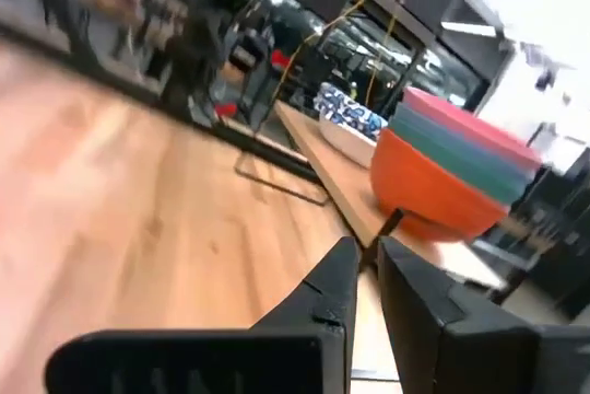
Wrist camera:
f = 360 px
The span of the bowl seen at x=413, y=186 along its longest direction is 12.2 centimetres.
